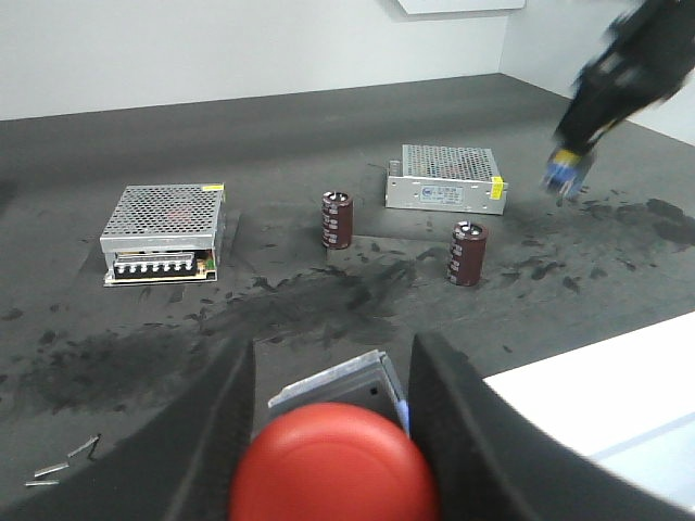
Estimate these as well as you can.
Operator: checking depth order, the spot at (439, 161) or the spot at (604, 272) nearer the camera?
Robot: The spot at (604, 272)
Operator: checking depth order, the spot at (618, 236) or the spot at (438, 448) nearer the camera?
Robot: The spot at (438, 448)
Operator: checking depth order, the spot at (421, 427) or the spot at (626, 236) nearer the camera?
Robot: The spot at (421, 427)
